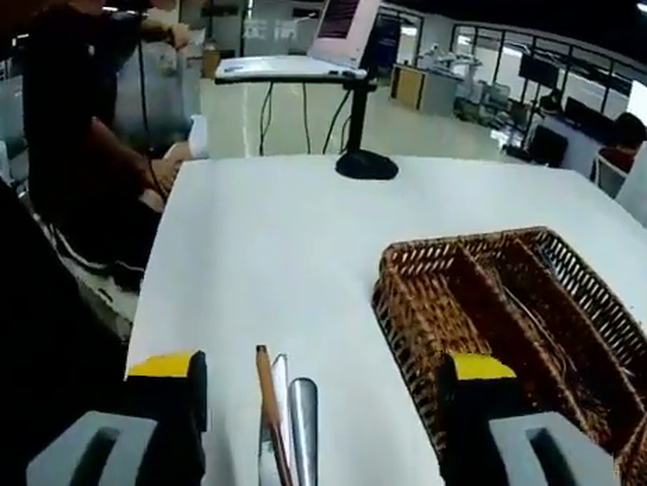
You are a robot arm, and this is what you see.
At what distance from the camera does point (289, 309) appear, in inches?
Roughly 10 in

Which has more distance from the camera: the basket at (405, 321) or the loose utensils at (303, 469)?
The basket

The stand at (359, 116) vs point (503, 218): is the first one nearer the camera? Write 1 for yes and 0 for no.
0

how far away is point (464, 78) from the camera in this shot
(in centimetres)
Roughly 459 cm

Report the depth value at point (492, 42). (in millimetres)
Roughly 4065 mm

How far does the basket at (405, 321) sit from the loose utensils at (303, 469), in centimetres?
Roughly 12 cm

